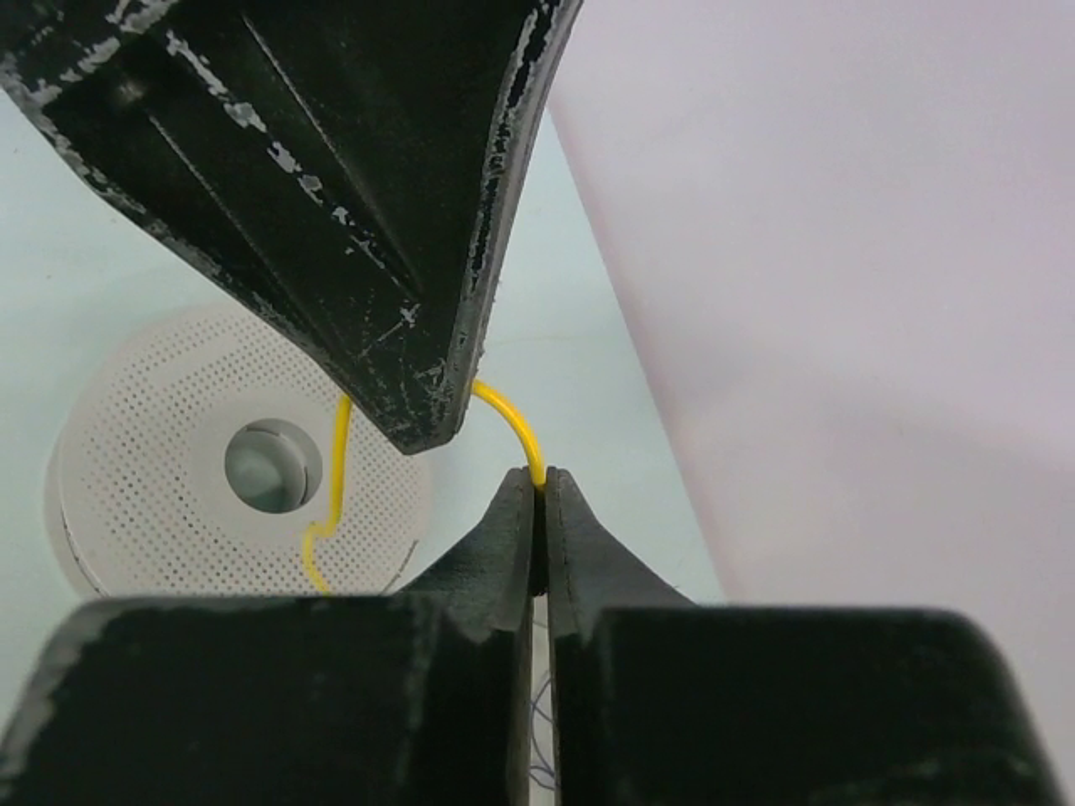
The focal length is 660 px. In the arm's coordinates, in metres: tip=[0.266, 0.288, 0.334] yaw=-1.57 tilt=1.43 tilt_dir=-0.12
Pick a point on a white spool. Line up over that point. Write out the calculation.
White spool: at (152, 420)
Where the gripper would land: (209, 630)
Error right in the picture ≈ -0.052 m
Error up in the picture ≈ 0.096 m
Picture right, in the arm's axes = (cos(yaw), sin(yaw)) = (cos(-1.57), sin(-1.57)) = (0.001, -1.000)
Picture up, in the arm's axes = (-sin(yaw), cos(yaw)) = (1.000, 0.001)
Move = error right × picture right + error up × picture up = -0.052 × (0.001, -1.000) + 0.096 × (1.000, 0.001) = (0.096, 0.052) m
New position = tip + move = (0.266, 0.288) + (0.096, 0.052) = (0.362, 0.340) m
Length of the move = √(0.096² + 0.052²) = 0.109 m
Already lined up (within 0.02 m)? 0.109 ≥ 0.02, so no
